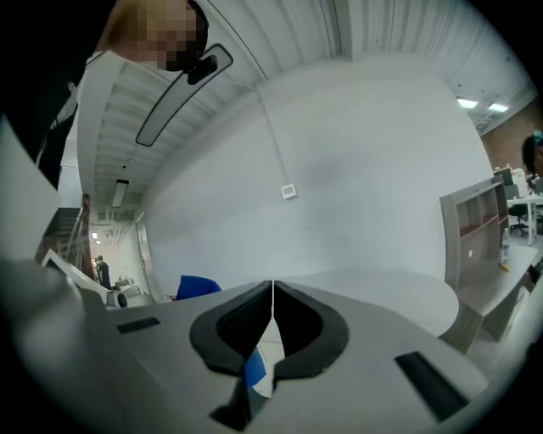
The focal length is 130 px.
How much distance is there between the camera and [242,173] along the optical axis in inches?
40.23

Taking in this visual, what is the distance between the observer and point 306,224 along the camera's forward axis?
82.3 cm

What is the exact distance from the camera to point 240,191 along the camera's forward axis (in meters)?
1.031

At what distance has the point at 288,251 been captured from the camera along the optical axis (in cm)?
87.5

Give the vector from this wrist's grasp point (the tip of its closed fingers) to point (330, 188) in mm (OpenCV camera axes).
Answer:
(372, -234, 650)

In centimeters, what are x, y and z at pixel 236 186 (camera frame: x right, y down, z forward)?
(-30.7, -25.7, 104.8)

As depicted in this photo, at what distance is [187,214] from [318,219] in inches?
55.46

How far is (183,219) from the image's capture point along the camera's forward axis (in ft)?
4.569

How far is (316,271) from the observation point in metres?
0.800

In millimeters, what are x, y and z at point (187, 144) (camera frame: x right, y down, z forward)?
(-1122, -967, 1386)

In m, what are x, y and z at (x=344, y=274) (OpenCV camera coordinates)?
(0.466, 0.368, 0.723)

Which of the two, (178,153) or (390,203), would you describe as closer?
(390,203)

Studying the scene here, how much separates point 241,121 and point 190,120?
81.6cm

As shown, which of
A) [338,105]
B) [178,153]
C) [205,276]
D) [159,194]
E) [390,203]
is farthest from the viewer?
[159,194]

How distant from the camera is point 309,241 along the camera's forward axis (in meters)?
0.818

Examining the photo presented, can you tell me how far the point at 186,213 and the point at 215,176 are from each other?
0.625 m

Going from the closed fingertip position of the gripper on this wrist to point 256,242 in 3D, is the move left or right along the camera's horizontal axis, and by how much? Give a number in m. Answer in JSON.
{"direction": "left", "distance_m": 0.116}

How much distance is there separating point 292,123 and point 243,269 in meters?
1.250

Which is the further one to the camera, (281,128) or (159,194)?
(159,194)

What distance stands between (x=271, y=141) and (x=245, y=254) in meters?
0.927

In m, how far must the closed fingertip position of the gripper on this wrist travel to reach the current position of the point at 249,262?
0.975

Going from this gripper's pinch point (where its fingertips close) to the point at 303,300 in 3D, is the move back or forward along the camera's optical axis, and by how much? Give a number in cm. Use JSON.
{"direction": "back", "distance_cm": 3.4}

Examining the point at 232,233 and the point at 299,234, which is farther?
the point at 232,233

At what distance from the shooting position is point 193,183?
1.300m

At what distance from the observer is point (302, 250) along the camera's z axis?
32.95 inches

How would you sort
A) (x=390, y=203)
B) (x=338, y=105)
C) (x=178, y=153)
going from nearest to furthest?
(x=390, y=203), (x=338, y=105), (x=178, y=153)

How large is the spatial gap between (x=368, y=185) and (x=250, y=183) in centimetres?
82.8
